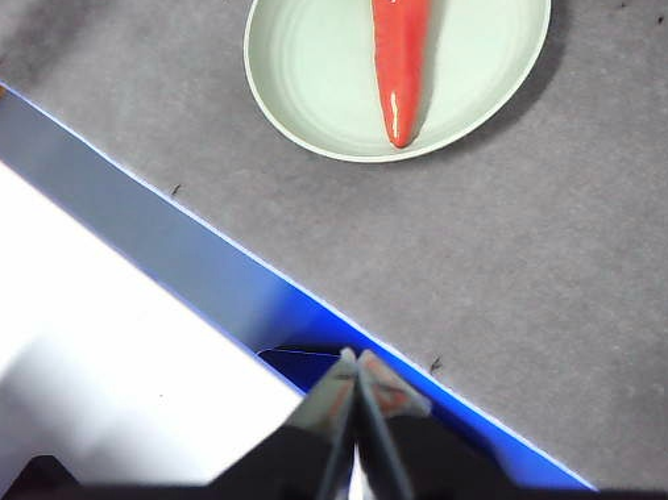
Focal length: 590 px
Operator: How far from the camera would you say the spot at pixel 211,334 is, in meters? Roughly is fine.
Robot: 0.38m or so.
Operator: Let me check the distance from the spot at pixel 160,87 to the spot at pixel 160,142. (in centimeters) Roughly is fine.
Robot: Just about 5cm.
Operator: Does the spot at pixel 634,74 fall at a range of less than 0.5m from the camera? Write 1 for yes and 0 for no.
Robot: 1
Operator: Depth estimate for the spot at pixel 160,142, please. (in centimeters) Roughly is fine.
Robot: Looks like 44cm.
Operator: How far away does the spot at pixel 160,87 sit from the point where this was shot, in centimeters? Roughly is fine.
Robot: Depth: 45cm.
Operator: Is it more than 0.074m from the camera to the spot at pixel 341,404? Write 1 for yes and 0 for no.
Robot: 1
